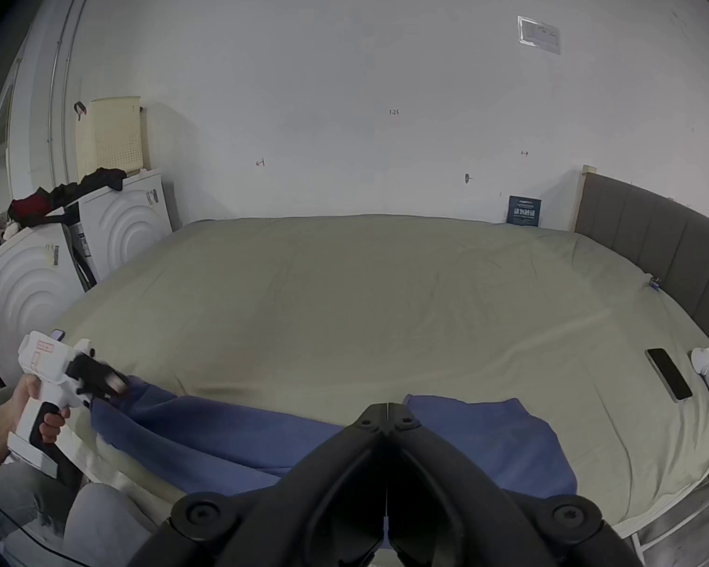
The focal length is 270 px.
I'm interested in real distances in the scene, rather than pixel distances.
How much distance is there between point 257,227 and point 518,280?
0.977 metres

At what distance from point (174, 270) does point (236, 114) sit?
0.858m

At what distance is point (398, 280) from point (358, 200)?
0.721m

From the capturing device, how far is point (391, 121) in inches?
40.07

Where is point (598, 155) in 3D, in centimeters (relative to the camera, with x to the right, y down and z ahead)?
(118.5, -67.4, 83.8)

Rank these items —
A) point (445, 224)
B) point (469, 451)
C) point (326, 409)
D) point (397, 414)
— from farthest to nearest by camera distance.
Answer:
point (445, 224) > point (326, 409) > point (469, 451) > point (397, 414)

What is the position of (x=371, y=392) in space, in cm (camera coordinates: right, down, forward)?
(2.1, 15.0, 34.6)

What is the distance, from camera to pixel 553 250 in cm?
72.9

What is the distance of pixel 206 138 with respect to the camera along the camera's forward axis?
1.163 m

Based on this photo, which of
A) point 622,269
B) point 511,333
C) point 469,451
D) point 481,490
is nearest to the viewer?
point 481,490

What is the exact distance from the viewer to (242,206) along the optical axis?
4.330 feet

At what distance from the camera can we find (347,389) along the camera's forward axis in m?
0.354

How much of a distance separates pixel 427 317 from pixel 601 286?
0.523 m

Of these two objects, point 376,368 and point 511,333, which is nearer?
point 376,368

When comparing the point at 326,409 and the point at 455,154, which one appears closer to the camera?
the point at 326,409

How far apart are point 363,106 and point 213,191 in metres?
0.899

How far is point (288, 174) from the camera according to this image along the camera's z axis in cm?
120.4

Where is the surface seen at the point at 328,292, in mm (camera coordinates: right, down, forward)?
(-57, 20, 577)

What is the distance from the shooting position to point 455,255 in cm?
71.6

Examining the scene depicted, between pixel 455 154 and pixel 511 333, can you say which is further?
pixel 455 154

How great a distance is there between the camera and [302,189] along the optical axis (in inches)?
48.37

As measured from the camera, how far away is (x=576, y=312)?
43.8 cm

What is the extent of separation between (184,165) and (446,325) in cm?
158.9
